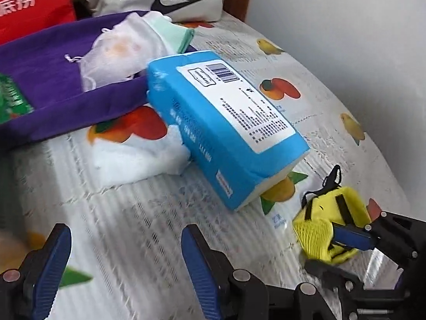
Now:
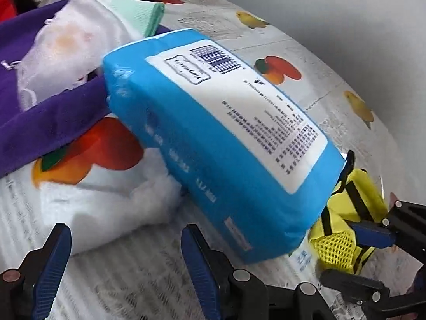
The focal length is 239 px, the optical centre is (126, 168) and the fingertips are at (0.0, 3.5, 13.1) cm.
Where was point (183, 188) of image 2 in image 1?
[191, 153]
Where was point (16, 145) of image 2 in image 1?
[79, 113]
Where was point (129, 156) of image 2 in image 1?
[157, 131]
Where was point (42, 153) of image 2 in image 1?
[96, 121]
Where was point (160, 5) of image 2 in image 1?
[191, 31]
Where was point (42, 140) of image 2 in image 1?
[97, 113]
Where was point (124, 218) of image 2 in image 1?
[149, 168]
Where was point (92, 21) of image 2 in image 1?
[141, 36]
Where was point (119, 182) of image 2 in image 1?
[149, 147]
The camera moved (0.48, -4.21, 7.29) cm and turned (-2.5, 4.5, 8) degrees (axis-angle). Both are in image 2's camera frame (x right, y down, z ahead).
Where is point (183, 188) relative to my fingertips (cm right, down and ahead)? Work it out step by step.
Same point in image 1: (191, 153)
Lens distortion: small
Corrected for the turn = (191, 153) rotated by (2.5, -4.5, -8) degrees = (168, 135)
Parallax in y = 135 - 188 = -53 px
Pixels from centre = 135 - 168 = -33 px
Depth = (focal length * move down - pixels from centre * move ahead) / parallax = (239 * (-4.21) - (-33) * 7.29) / (-53) = (-1006.19 - (-240.57)) / (-53) = -765.62 / (-53) = 14.4 cm
Right of the camera = (x - centre x) * depth / focal length = (183 - 126) * 14.4 / 239 = 3.4 cm
Down from the camera = (y - centre y) * depth / focal length = (188 - 168) * 14.4 / 239 = 1.2 cm
Offset = (right, down, depth) - fingertips = (3.4, 1.2, 14.4) - (0.0, 3.5, 13.1) = (3.4, -2.3, 1.3) cm
Between the fingers? no
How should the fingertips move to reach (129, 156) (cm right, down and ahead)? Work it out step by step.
Same point in image 1: (157, 131)
Lens distortion: small
Corrected for the turn = (157, 131) rotated by (2.5, -4.5, -8) degrees = (132, 118)
Parallax in y = 118 - 156 = -38 px
Pixels from centre = 118 - 168 = -50 px
Depth = (focal length * move down - pixels from centre * move ahead) / parallax = (239 * (-4.21) - (-50) * 7.29) / (-38) = (-1006.19 - (-364.5)) / (-38) = -641.69 / (-38) = 16.9 cm
Right of the camera = (x - centre x) * depth / focal length = (129 - 126) * 16.9 / 239 = 0.2 cm
Down from the camera = (y - centre y) * depth / focal length = (156 - 168) * 16.9 / 239 = -0.8 cm
Offset = (right, down, depth) - fingertips = (0.2, -0.8, 16.9) - (0.0, 3.5, 13.1) = (0.2, -4.3, 3.8) cm
Between the fingers? no
